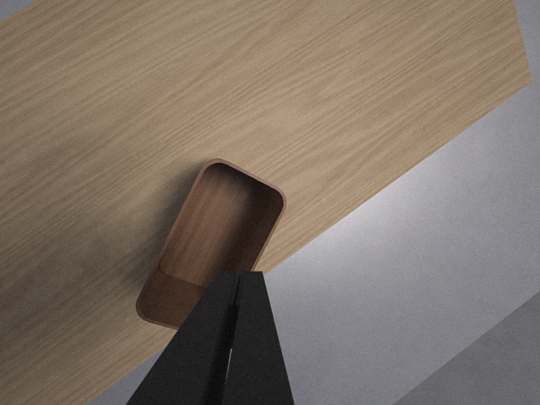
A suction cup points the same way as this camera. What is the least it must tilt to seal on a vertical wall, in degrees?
Approx. 73 deg.
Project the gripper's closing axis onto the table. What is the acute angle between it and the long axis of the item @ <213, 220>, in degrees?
Approx. 62 deg.
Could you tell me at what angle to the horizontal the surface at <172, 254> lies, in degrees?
Approx. 0 deg.
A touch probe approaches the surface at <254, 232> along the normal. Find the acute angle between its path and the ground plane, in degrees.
Approx. 0 deg.
